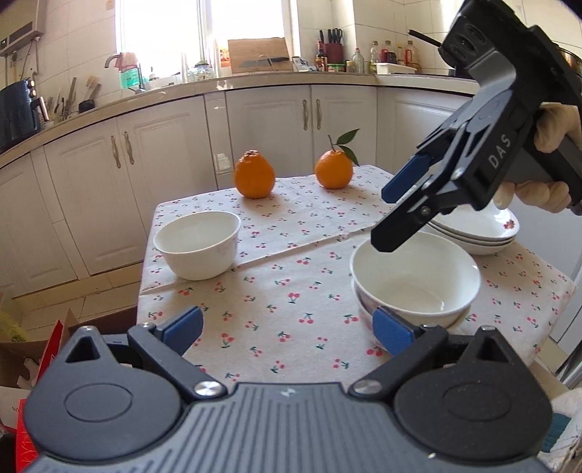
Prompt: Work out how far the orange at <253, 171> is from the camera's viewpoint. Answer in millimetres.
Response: 499

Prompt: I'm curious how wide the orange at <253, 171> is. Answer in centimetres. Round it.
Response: 9

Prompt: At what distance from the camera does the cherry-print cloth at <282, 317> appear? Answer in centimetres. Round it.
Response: 27

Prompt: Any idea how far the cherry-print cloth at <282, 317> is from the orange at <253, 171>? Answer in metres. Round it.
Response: 0.32

